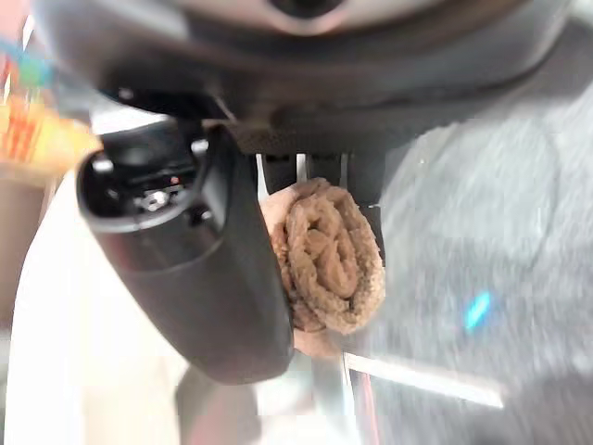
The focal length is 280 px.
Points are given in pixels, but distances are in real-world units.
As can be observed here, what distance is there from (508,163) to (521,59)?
1.496 ft

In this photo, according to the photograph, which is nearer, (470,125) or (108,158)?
(108,158)

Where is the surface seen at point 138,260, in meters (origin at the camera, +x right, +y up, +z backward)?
(-0.034, -0.007, -0.062)

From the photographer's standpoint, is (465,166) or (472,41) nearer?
(472,41)

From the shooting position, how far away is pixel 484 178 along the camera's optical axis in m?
0.426

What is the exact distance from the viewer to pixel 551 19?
0.046m

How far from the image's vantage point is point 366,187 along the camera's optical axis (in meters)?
0.103

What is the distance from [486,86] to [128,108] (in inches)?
2.78

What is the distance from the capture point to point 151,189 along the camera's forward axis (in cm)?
6.6

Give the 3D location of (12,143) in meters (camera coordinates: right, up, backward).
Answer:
(-0.332, 0.102, -0.327)

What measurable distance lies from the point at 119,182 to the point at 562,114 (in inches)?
20.95

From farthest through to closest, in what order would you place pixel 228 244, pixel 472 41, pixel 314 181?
pixel 314 181, pixel 228 244, pixel 472 41

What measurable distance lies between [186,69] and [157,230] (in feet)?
0.100

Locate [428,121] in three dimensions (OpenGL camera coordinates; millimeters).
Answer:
(29, 23, -60)

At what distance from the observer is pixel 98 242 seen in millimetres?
62

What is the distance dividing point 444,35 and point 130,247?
0.070 metres

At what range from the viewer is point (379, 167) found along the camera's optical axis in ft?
0.323

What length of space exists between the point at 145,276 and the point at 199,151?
32 mm

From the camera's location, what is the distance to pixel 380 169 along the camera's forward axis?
0.099 meters

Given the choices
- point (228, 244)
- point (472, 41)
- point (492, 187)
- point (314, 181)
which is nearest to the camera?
point (472, 41)

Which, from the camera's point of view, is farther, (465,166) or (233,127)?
(465,166)

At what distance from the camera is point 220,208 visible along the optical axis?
0.063 metres

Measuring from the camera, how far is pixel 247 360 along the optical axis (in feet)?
0.304
